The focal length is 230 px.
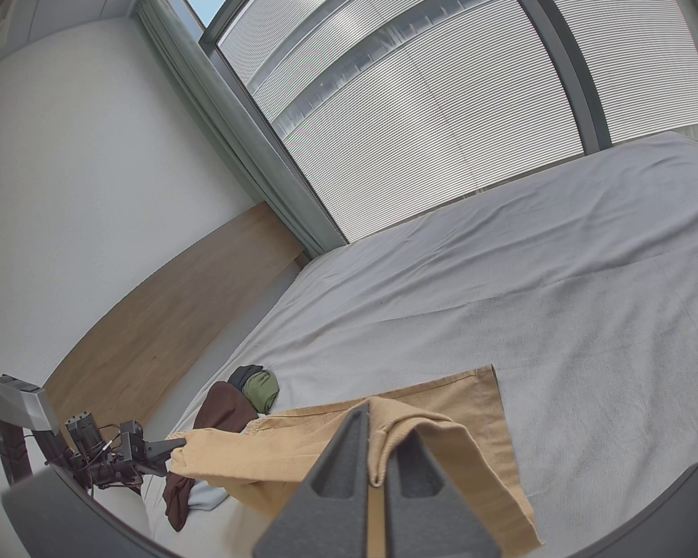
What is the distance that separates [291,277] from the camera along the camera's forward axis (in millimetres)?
1372

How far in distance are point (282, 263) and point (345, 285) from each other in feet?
2.061

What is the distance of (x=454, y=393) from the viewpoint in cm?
26.9

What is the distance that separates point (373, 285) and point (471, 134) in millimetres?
797

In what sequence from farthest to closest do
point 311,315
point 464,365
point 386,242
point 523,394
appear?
point 386,242, point 311,315, point 464,365, point 523,394

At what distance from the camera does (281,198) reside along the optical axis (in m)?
1.261

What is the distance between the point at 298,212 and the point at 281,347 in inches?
32.15

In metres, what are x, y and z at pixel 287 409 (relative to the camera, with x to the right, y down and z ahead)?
(-0.139, 0.283, 0.466)

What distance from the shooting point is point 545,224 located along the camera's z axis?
1.418 ft

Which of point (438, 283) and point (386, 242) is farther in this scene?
point (386, 242)

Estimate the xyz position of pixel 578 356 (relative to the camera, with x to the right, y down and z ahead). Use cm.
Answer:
(27.9, 9.5, 19.9)

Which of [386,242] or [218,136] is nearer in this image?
[386,242]

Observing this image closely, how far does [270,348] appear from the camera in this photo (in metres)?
0.755

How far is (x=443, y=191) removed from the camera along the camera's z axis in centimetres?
103.0

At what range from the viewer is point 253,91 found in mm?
1112

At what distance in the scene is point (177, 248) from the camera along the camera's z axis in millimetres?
996

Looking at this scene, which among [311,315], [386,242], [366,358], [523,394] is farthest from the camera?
[386,242]

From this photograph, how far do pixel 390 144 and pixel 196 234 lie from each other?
105.1 cm

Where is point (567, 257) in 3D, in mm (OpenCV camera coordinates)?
(397, -43, 320)

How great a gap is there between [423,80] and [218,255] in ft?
4.020

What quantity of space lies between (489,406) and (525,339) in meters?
0.117

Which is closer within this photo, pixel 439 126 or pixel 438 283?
pixel 438 283

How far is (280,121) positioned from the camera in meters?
1.160
